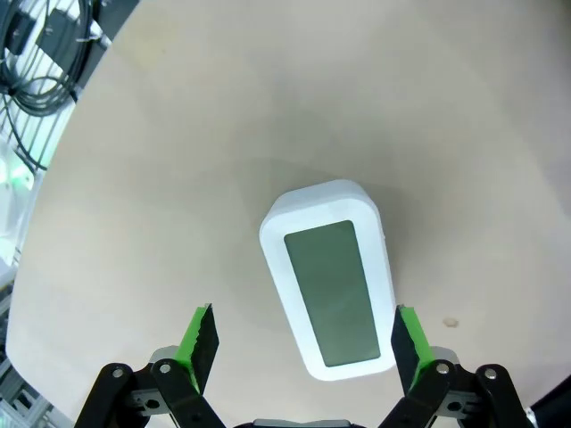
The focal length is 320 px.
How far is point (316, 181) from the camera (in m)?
0.218
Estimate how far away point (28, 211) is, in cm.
42.5
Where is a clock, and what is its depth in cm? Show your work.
Pixel: (330, 275)
Edge pixels: (279, 295), (388, 268)
Size in pixels = sqrt((388 - 279)^2 + (295 - 268)^2) = 112 px
Physical size ≈ 6.9 cm
Distance = focal length * physical size / size in pixels = 320 * 6.9 / 112 = 19.7 cm
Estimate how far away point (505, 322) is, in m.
0.241
